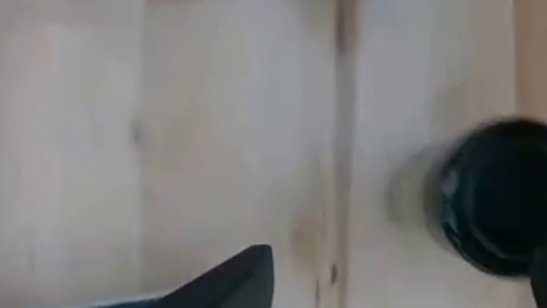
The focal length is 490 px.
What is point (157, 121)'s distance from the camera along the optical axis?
24.0 cm

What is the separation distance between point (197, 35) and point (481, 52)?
0.446ft

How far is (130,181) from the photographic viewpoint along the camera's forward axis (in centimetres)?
23.9

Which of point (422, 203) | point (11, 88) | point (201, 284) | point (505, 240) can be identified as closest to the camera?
point (201, 284)

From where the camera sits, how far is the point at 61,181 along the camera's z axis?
242 millimetres

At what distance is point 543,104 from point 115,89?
204 mm

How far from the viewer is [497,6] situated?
22.9 centimetres

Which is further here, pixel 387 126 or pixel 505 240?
pixel 387 126

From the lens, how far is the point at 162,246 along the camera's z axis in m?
0.23

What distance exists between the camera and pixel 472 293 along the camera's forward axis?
219 millimetres

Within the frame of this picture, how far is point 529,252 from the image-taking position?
0.12 meters

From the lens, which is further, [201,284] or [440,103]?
[440,103]

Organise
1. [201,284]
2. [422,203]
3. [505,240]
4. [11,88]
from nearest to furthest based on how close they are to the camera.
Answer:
[201,284] < [505,240] < [422,203] < [11,88]

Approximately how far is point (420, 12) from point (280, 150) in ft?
0.31

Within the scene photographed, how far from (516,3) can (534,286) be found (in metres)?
0.18

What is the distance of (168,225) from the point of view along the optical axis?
236 mm

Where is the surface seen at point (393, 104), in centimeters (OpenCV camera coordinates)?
(5.8, -2.4, 23.0)

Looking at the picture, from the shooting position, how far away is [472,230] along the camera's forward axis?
12.2 cm

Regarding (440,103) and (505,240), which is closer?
(505,240)

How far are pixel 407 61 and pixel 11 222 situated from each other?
0.20m

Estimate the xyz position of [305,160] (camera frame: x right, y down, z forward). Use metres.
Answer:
(0.016, 0.003, 0.232)

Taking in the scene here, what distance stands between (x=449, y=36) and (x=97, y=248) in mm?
193

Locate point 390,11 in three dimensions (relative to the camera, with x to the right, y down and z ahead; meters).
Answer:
(0.057, -0.069, 0.234)
